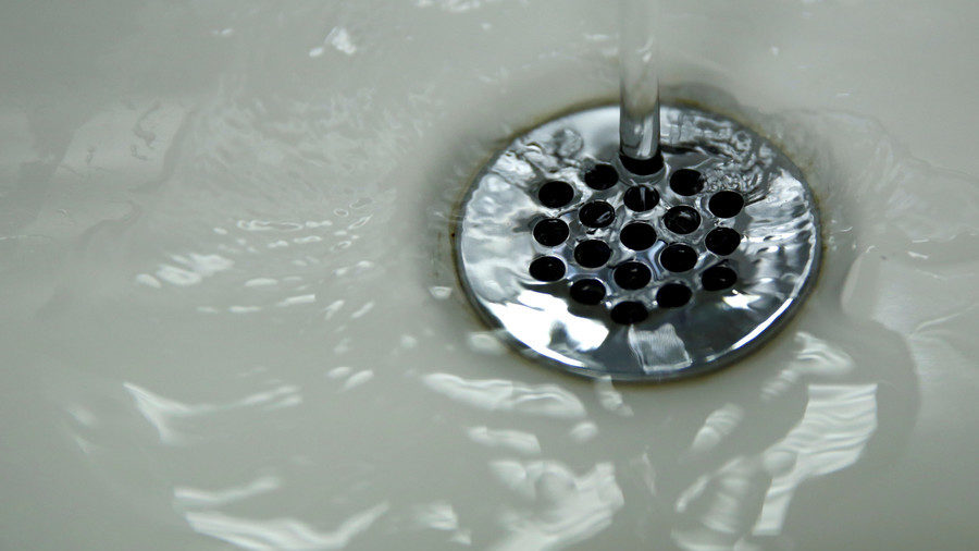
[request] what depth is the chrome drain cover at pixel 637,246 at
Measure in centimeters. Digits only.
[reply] 27.4
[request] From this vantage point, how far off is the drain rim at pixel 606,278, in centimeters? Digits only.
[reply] 27.0
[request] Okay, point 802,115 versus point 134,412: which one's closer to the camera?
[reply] point 134,412
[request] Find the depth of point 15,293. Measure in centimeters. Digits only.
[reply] 26.2
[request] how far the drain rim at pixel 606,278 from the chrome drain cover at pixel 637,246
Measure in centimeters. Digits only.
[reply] 0.9
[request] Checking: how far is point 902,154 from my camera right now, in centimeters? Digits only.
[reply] 27.7
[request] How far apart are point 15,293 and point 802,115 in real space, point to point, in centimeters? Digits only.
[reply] 14.4
